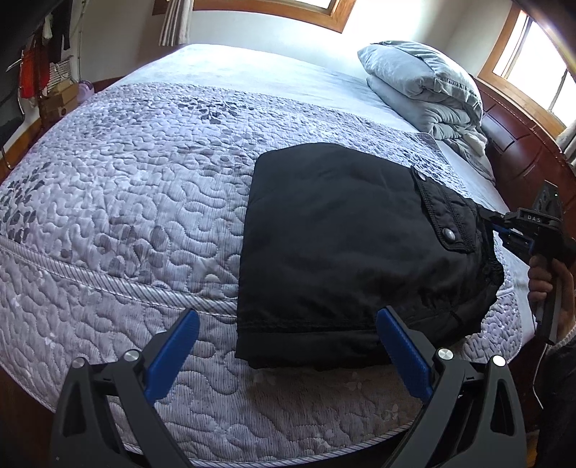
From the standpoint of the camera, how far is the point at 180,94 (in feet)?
1.375

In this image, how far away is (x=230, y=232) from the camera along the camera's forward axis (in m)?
0.222

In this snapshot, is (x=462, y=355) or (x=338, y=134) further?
(x=338, y=134)

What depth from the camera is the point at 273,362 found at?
127 millimetres

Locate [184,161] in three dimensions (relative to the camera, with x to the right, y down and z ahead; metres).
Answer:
(-0.145, -0.118, 0.265)

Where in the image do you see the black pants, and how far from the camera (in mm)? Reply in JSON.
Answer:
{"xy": [346, 248], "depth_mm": 151}

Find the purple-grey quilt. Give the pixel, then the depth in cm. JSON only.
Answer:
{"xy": [126, 216], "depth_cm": 19.0}

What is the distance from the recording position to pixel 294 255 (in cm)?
15.2

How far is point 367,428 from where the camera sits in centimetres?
14.7

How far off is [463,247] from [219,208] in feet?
0.874

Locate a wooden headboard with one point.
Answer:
(518,144)

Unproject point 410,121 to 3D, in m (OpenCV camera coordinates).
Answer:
(0.572, -0.591, 0.803)

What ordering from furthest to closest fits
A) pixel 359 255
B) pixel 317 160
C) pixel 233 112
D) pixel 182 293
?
pixel 233 112 → pixel 317 160 → pixel 182 293 → pixel 359 255

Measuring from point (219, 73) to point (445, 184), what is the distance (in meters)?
0.855

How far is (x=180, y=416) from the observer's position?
11.5 cm

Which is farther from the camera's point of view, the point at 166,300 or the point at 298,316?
the point at 166,300

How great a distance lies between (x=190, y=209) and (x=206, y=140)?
0.160 m

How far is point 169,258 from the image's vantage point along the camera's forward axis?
7.35 inches

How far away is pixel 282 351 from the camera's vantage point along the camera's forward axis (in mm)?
124

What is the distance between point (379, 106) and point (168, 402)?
1.175m
